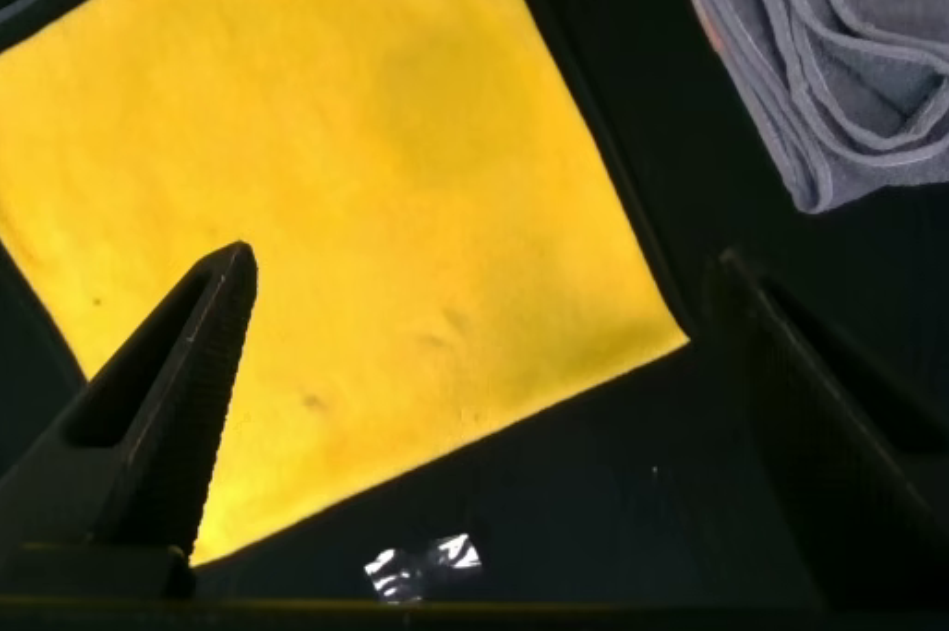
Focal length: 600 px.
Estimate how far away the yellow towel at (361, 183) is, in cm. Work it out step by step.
Real size ≈ 27.5 cm
Endpoints: (59, 326), (563, 89)
Size in the image = √((563 − 59)² + (326 − 89)²) = 557 px
Depth = focal length × real size / size in the image = 600 × 27.5 / 557 = 29.6 cm
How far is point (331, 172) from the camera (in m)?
0.285
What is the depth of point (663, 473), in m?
0.296
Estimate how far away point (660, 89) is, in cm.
27.4
